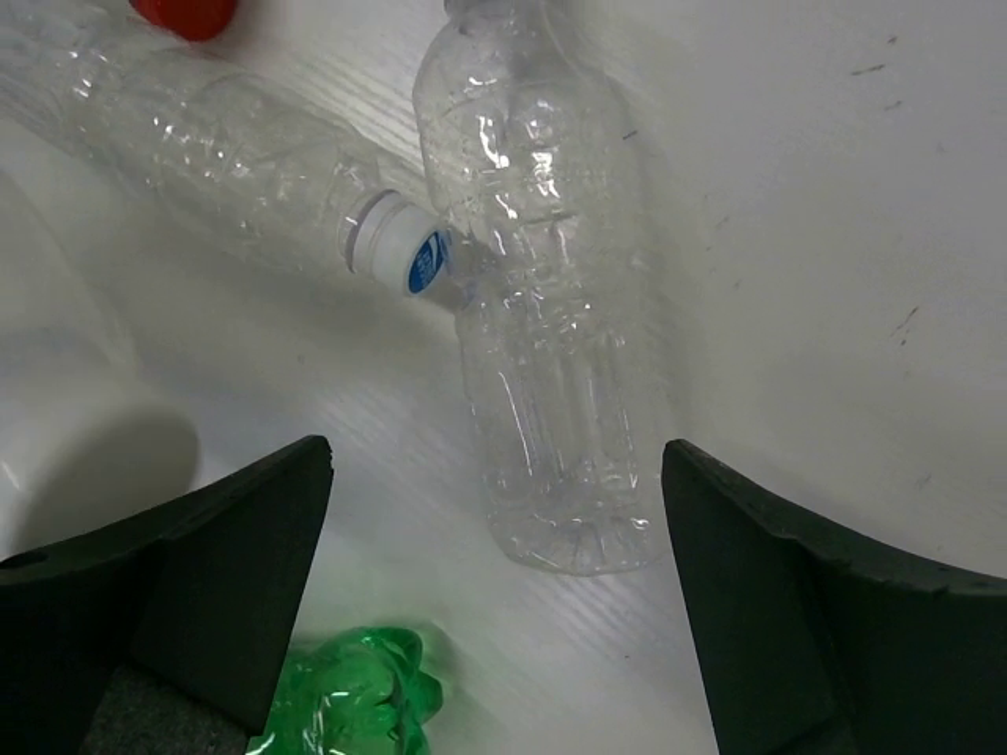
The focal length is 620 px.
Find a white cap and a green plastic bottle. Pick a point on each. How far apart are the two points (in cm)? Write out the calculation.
White cap: pixel (400, 244), depth ≈ 20.5 cm
Green plastic bottle: pixel (354, 696), depth ≈ 22.7 cm
Difference across the image ≈ 16.4 cm
Depth difference = 22.7 - 20.5 = 2.2 cm
Total distance = √(difference across the image² + depth difference²) = √(16.4² + 2.2²) = 16.5 cm
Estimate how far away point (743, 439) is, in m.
0.23
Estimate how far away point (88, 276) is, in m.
0.29
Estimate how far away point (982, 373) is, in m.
0.21
